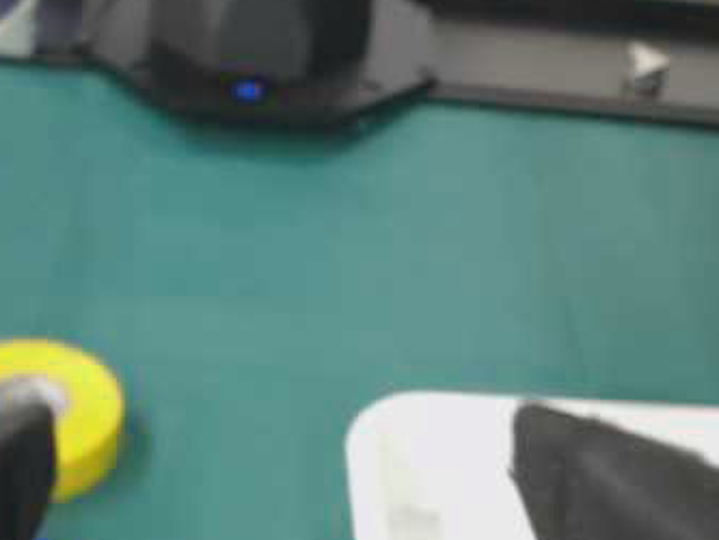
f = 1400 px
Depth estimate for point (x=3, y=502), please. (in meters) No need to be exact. ~0.13 m.
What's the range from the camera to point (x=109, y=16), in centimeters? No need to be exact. ~80 cm.
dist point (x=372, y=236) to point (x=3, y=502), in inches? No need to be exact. ~22 in.
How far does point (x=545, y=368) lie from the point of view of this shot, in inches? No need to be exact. ~24 in.
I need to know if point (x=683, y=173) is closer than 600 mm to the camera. No.
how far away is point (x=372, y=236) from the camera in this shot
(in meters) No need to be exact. ~0.68 m.
